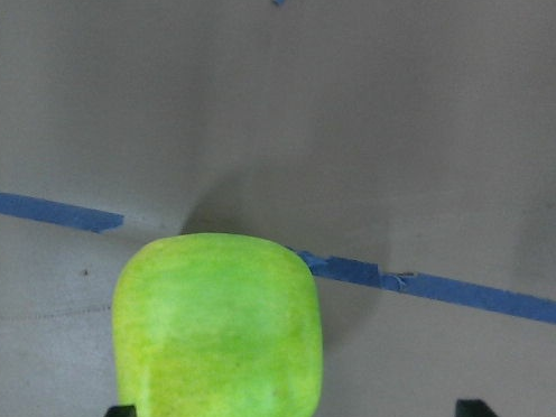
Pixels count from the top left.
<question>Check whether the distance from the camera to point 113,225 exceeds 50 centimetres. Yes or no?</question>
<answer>no</answer>
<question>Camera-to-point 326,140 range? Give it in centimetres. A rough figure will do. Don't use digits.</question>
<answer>twenty-one centimetres</answer>
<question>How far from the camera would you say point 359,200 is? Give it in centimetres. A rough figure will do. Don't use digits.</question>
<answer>twenty-one centimetres</answer>
